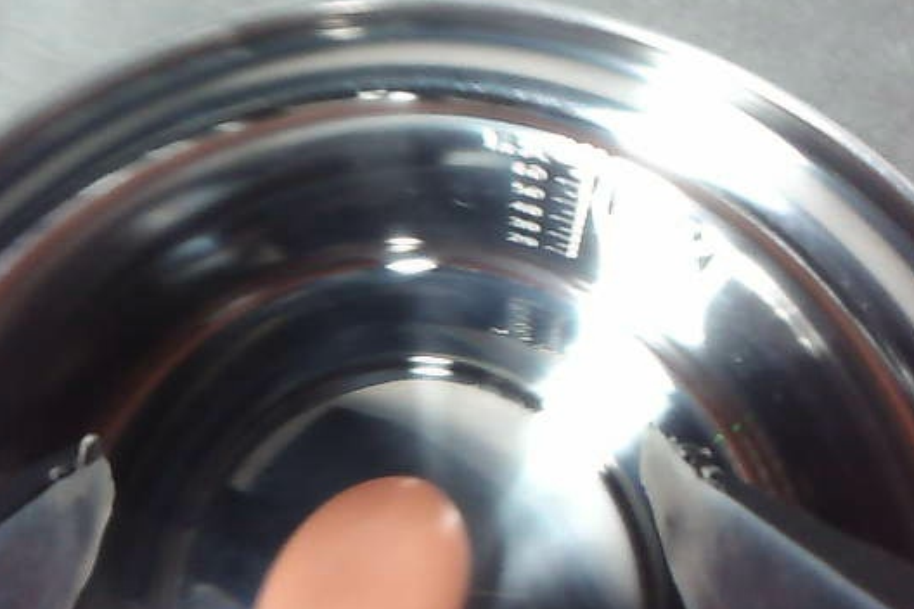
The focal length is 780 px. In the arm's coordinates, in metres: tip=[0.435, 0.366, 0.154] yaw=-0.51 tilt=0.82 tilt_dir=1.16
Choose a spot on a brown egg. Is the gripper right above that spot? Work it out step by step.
Brown egg: pixel (367, 580)
Where the gripper would land: (403, 512)
Gap right in the image: about -0.007 m
Gap up in the image: about -0.013 m
Image right, in the arm's axes = (cos(yaw), sin(yaw)) = (cos(-0.51), sin(-0.51)) = (0.873, -0.488)
Image up, in the arm's axes = (-sin(yaw), cos(yaw)) = (0.488, 0.873)
Move = gap right * image right + gap up * image up = -0.007 * (0.873, -0.488) + (-0.013) * (0.488, 0.873) = (-0.012, -0.008) m
Target = tip + move = (0.435, 0.366) + (-0.012, -0.008) = (0.423, 0.358) m
Length of the move = sqrt((-0.012)^2 + (-0.008)^2) = 0.014 m
Lined up (within 0.02 m)? 0.014 < 0.02, so yes
